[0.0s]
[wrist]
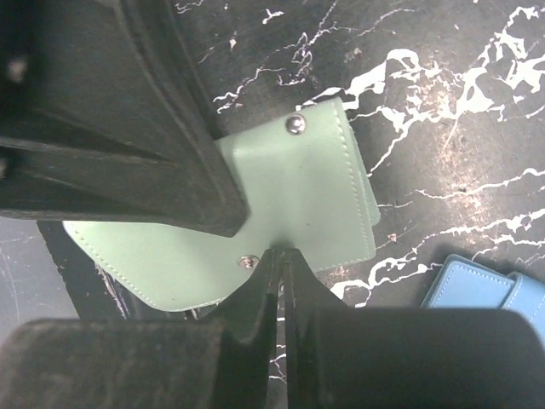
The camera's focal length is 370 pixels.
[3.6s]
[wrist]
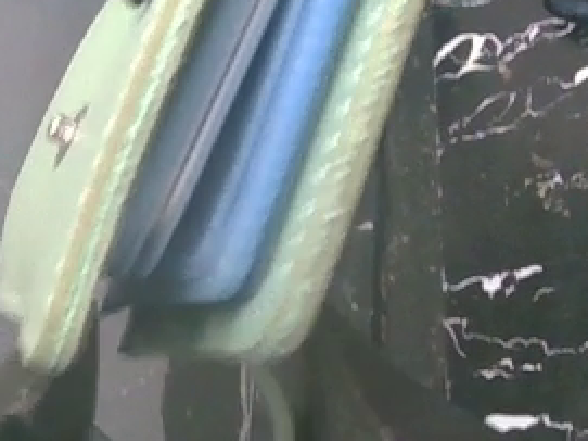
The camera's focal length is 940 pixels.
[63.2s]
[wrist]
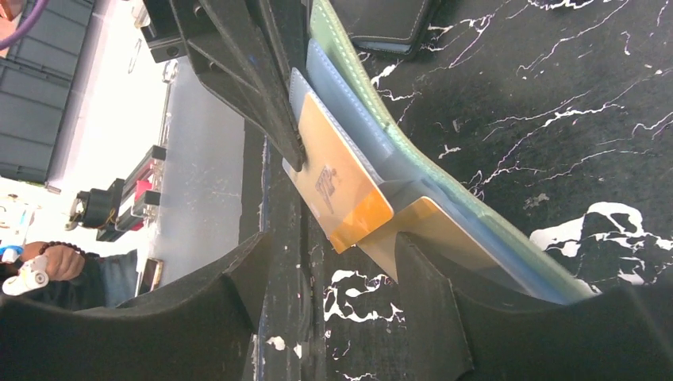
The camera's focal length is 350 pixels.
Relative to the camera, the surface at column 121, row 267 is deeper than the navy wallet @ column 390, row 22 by 715 millimeters.
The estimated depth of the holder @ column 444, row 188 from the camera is 113 millimeters.
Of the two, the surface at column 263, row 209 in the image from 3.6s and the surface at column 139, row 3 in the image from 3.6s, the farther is the surface at column 139, row 3 in the image from 3.6s.
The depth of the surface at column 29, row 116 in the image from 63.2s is 1822 millimeters.
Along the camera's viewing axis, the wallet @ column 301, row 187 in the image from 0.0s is 126 millimeters out.
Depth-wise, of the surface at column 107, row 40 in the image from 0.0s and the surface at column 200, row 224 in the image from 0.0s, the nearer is the surface at column 107, row 40 in the image from 0.0s.
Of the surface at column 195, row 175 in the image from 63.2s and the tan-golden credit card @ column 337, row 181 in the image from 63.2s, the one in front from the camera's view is the tan-golden credit card @ column 337, row 181 in the image from 63.2s.
